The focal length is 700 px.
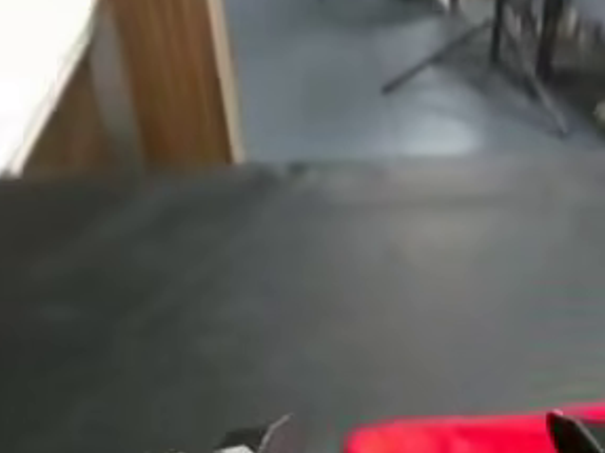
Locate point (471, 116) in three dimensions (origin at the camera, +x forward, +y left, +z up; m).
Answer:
(2.182, -0.541, 0.348)

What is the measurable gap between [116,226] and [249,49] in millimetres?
2390

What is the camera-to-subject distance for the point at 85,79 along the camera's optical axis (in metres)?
0.989

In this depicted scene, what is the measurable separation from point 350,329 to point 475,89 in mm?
2147

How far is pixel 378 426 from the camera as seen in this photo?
285 millimetres

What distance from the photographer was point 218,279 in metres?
0.368

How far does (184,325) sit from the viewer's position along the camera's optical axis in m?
0.342

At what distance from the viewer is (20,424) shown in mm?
301

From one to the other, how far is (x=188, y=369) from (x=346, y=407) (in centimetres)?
7.5

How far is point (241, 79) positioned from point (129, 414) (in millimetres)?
2288

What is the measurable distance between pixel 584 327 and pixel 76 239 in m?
0.275

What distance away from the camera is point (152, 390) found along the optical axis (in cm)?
31.1

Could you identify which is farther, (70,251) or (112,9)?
(112,9)

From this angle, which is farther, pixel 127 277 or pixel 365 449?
pixel 127 277

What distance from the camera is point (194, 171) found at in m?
0.452

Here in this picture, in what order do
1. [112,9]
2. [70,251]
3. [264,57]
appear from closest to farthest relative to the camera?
[70,251] < [112,9] < [264,57]

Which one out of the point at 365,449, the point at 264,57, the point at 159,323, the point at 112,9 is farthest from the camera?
the point at 264,57

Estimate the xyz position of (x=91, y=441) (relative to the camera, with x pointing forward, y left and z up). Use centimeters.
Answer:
(29.1, 8.5, -8.8)

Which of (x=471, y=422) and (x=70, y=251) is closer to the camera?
(x=471, y=422)

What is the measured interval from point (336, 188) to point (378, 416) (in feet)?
0.566

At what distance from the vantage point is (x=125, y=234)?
0.402 meters

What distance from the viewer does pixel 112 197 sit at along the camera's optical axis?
43.3 cm

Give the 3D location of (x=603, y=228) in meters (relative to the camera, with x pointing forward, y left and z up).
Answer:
(0.383, -0.175, -0.001)
